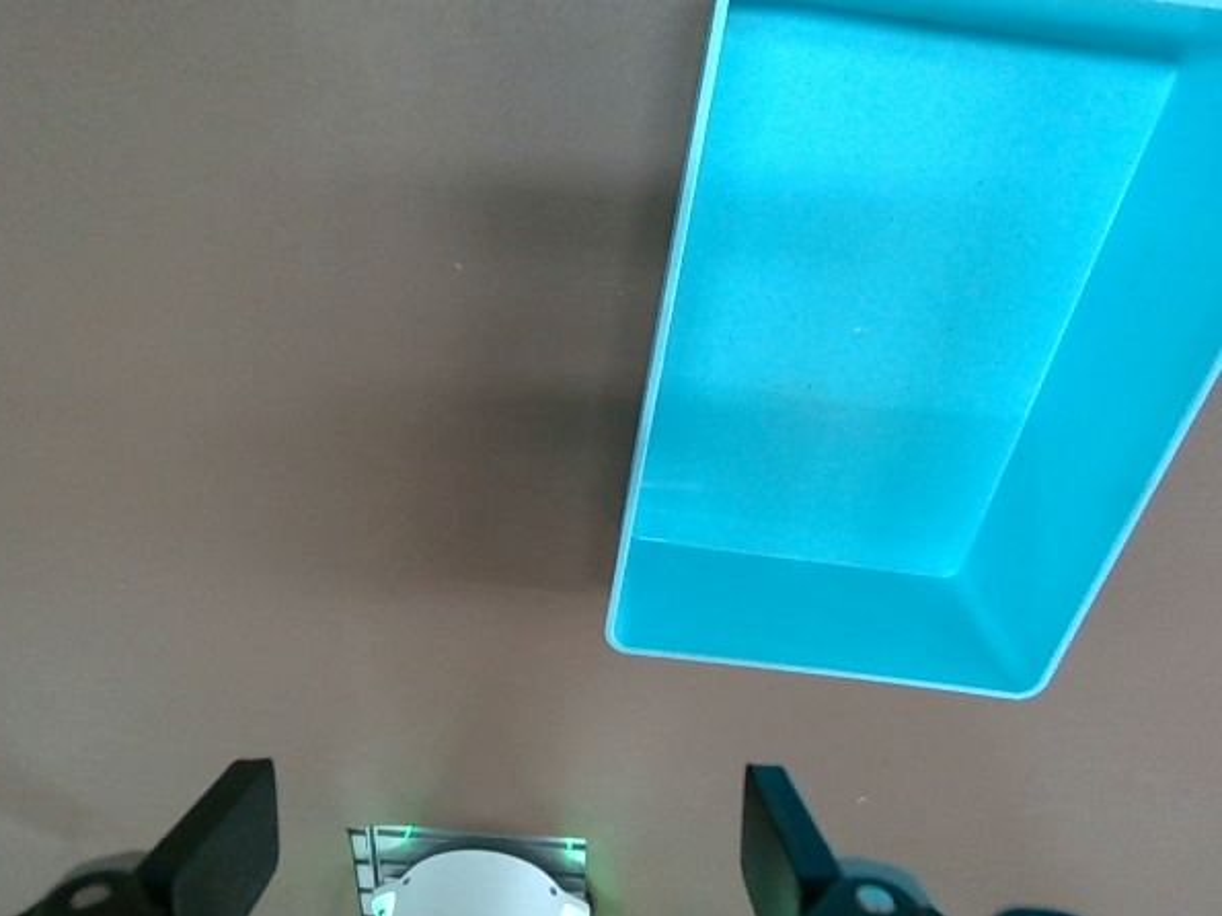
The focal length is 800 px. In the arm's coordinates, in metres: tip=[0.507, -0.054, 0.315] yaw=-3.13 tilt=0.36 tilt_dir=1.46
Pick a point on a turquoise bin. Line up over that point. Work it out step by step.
Turquoise bin: pixel (941, 327)
Spot straight below the gripper: (568, 343)
Error right in the picture ≈ 0.204 m
Error up in the picture ≈ 0.011 m
Picture right, in the arm's axes = (cos(yaw), sin(yaw)) = (cos(-3.13), sin(-3.13)) = (-1.000, -0.012)
Picture up, in the arm's axes = (-sin(yaw), cos(yaw)) = (0.012, -1.000)
Move = error right · picture right + error up · picture up = 0.204 · (-1.000, -0.012) + 0.011 · (0.012, -1.000) = (-0.204, -0.013) m
Goal = tip + move = (0.507, -0.054) + (-0.204, -0.013) = (0.303, -0.067) m
Length of the move = √((-0.204)² + (-0.013)²) = 0.204 m
Lined up already (within 0.02 m)? 0.204 ≥ 0.02, so no
